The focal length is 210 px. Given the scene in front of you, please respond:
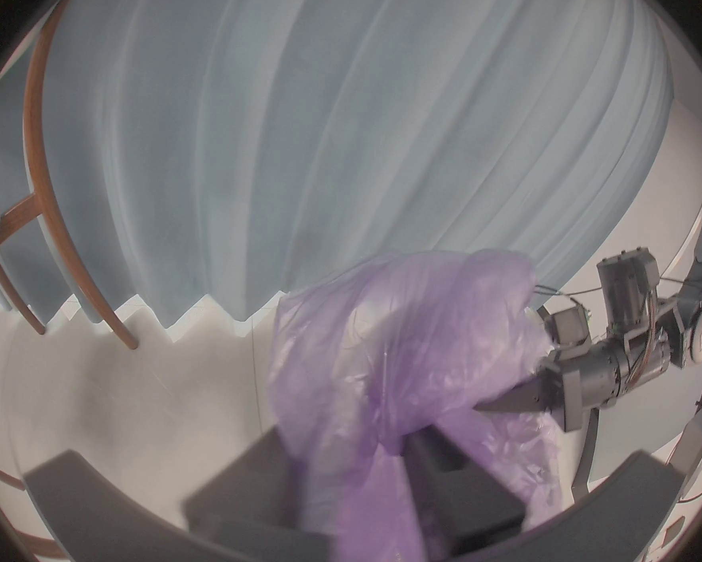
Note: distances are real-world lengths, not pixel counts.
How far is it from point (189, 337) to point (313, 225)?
1.345 feet

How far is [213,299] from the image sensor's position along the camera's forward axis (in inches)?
19.73

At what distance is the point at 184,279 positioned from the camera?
0.378 meters

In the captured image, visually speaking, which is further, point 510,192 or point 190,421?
point 510,192

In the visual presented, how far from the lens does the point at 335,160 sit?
1.102ft

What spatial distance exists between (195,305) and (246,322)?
146 mm

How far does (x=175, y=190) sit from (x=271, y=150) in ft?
0.574

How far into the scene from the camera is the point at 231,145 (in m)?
0.233

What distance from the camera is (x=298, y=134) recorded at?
274 mm

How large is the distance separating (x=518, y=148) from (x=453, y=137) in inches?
7.28

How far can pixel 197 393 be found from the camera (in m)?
0.346

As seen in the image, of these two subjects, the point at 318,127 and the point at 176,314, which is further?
the point at 176,314

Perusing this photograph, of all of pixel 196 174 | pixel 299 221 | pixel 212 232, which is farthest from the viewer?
pixel 299 221

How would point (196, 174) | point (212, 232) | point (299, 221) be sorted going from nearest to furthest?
point (196, 174)
point (212, 232)
point (299, 221)

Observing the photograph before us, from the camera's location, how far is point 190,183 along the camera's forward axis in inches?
10.71

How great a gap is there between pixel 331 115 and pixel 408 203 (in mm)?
251

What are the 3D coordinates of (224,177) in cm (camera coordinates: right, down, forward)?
(-19.2, -15.9, 26.7)

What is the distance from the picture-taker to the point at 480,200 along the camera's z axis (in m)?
0.456

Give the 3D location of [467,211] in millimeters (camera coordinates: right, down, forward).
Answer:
(302, -182, 483)

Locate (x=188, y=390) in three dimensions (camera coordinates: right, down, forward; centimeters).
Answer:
(-35.7, 23.5, 34.2)

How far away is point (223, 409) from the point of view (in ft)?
1.126

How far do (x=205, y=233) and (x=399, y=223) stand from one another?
0.424 meters
